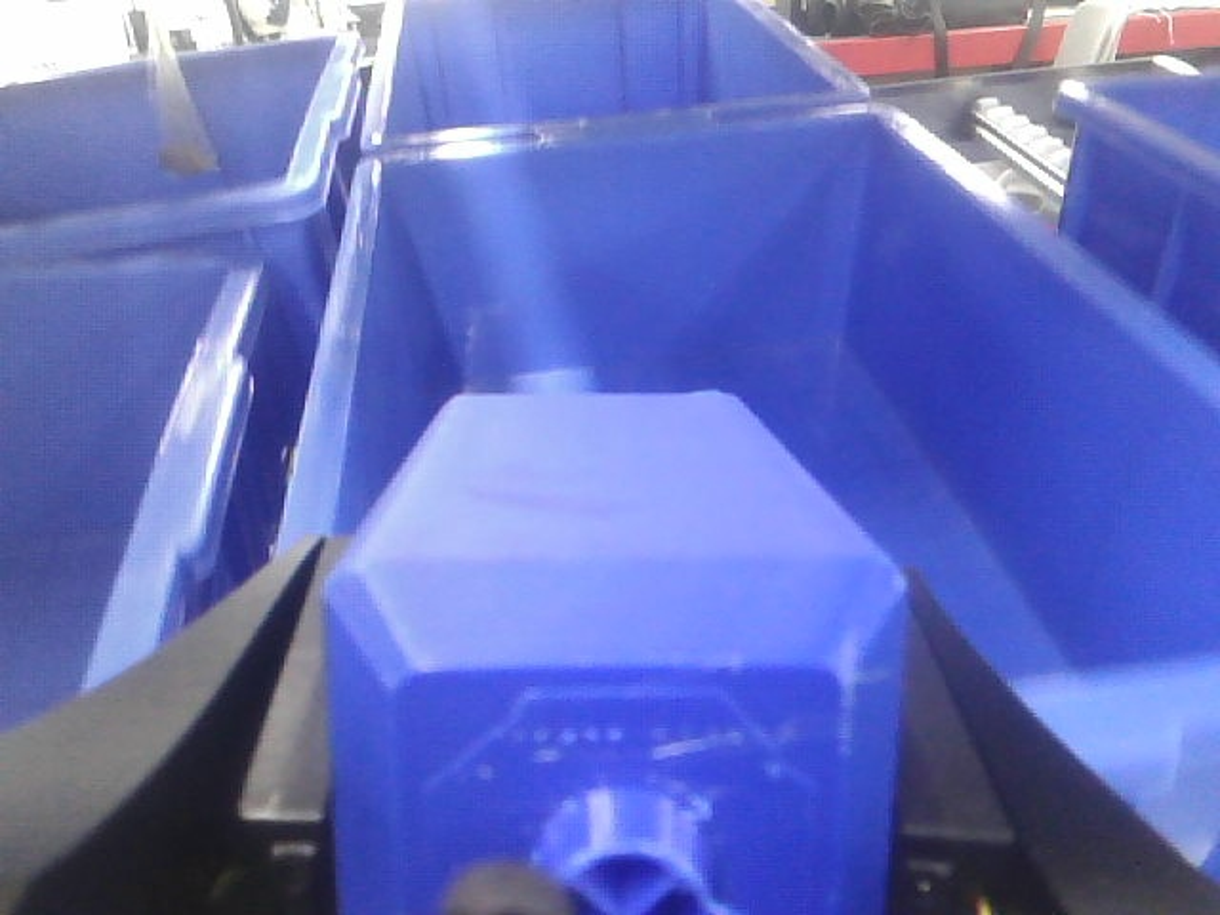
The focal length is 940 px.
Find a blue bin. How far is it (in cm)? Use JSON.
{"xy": [460, 61], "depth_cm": 98.3}
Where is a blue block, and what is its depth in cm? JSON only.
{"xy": [616, 633], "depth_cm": 6.8}
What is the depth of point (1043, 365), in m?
0.449
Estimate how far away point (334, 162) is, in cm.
56.8
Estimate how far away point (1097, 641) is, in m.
0.428
